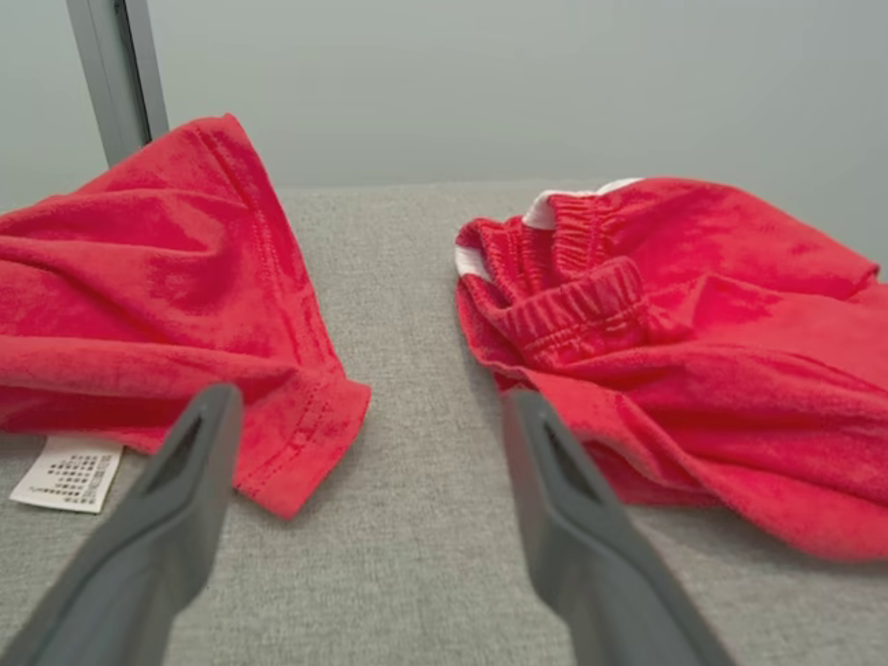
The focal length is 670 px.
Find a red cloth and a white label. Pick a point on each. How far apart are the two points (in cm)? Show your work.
Red cloth: pixel (744, 373), depth ≈ 18.4 cm
White label: pixel (69, 478), depth ≈ 19.8 cm
Offset across the image ≈ 19.5 cm
Depth offset = 19.8 - 18.4 = 1.4 cm
Total distance = √(offset across the image² + depth offset²) = √(19.5² + 1.4²) = 19.6 cm
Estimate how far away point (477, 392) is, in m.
0.235
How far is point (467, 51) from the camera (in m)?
0.604
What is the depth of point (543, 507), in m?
0.086
